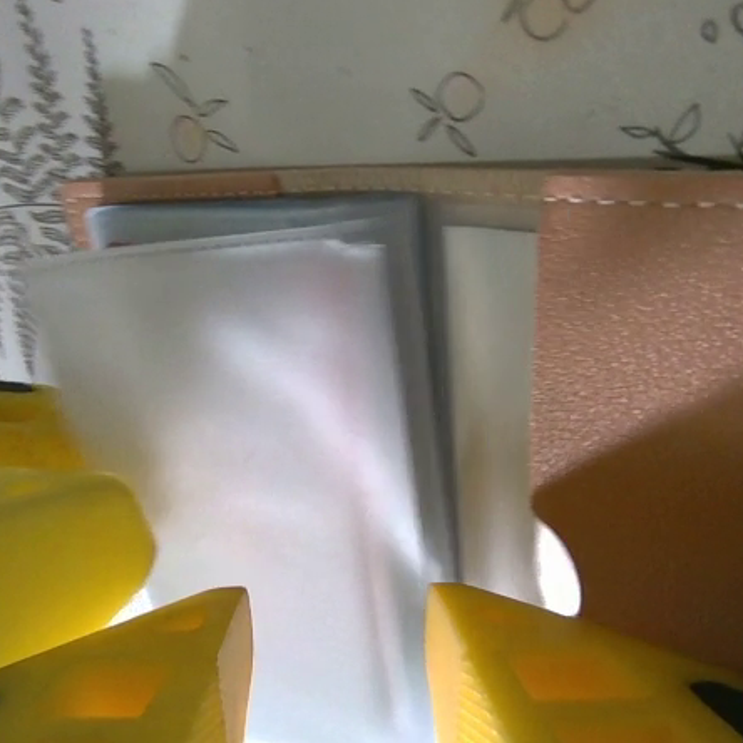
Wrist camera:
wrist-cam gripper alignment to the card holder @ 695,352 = 1 inch right, 2 inches up
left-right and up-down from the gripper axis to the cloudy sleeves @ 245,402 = 1 inch left, 1 inch up
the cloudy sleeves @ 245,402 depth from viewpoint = 4 inches
